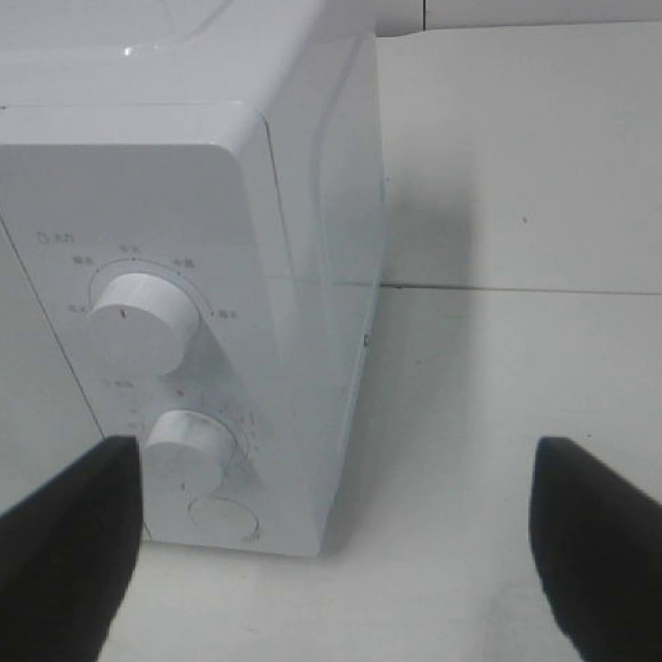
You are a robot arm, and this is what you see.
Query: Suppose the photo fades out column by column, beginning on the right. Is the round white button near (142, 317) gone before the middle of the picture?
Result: No
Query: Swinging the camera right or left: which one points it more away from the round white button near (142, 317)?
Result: Right
